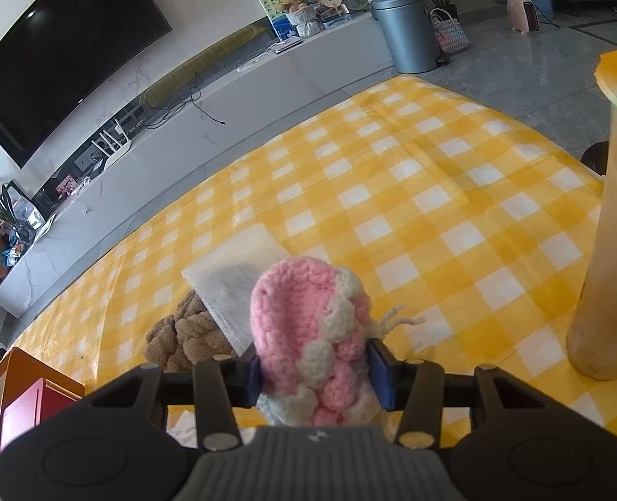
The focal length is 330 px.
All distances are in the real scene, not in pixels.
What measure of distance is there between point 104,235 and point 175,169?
1.884ft

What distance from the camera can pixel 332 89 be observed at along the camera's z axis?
4.679 ft

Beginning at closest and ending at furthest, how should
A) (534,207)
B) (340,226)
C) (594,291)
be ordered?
(594,291) → (534,207) → (340,226)

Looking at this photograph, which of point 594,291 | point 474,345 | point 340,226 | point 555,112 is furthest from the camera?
point 555,112

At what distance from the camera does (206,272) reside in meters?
0.245

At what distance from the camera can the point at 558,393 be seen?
13.8cm

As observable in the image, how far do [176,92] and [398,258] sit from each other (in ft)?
5.356

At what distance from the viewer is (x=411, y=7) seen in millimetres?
1026

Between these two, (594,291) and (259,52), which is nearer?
(594,291)

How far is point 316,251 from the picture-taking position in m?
0.288

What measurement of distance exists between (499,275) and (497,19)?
6.944ft

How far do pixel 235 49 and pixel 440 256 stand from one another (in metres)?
1.606

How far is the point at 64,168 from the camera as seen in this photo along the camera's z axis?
1.490 meters

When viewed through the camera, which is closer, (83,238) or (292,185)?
(292,185)

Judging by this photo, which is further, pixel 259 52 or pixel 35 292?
pixel 35 292

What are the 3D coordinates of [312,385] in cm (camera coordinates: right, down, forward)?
(0.1, 4.8, 11.3)

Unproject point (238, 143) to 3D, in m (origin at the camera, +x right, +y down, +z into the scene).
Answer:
(-0.330, -0.500, 1.482)

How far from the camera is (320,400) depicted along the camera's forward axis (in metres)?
0.114

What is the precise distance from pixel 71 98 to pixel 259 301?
1753mm

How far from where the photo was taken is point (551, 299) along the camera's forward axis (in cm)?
17.2

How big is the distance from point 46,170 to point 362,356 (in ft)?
6.873

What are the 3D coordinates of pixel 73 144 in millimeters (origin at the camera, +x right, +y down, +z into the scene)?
(-1284, -594, 1423)

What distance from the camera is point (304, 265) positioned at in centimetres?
12.9
